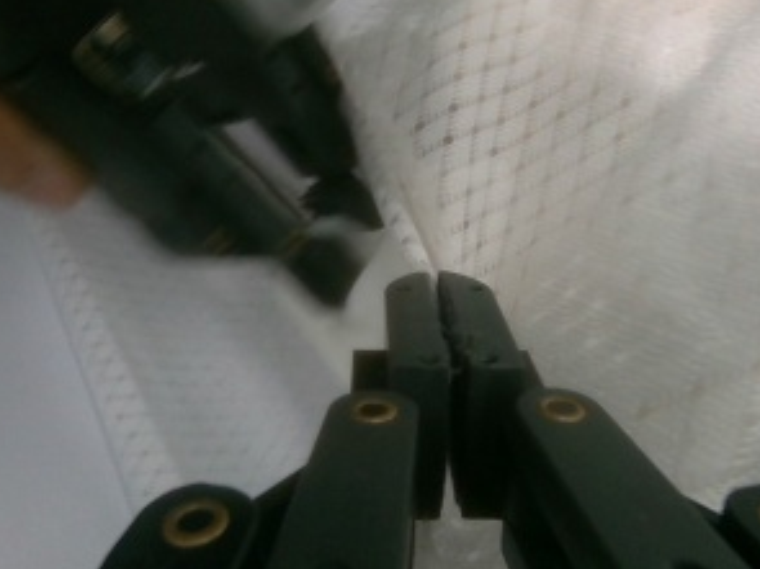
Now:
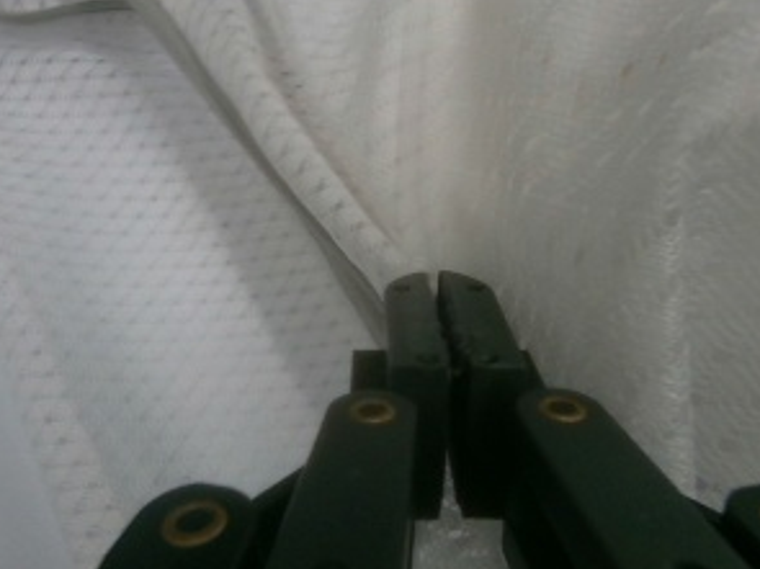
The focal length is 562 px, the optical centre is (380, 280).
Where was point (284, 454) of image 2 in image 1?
hidden
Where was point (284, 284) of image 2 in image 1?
[325, 334]
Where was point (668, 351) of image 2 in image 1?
[640, 405]
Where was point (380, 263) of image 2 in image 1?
hidden
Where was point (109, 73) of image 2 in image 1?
hidden
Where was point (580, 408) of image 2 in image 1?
on the gripper
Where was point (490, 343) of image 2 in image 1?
on the gripper
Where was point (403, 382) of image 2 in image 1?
on the gripper
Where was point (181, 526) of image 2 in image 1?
on the gripper
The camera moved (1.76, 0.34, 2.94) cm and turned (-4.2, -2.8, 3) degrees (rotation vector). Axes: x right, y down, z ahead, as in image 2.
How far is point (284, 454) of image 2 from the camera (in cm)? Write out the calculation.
In image 1: hidden, so can't triangulate
Depth by eye ≈ 13.6 cm
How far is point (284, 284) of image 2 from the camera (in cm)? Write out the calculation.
In image 1: (325, 334)
Lens distortion: small
Without the rotation = (325, 334) rotated by (4.2, 2.8, -3) degrees = (355, 295)
Parallax in x = 355 − 284 = 71 px
Pixels from centre = 355 − 380 = -25 px
Depth = (focal length × move right − pixels from centre × move ahead) ÷ parallax = (562 × 1.76 − (-25) × 2.94) ÷ 71 = (989.12 − (-73.5)) ÷ 71 = 1062.62 ÷ 71 = 15.0 cm
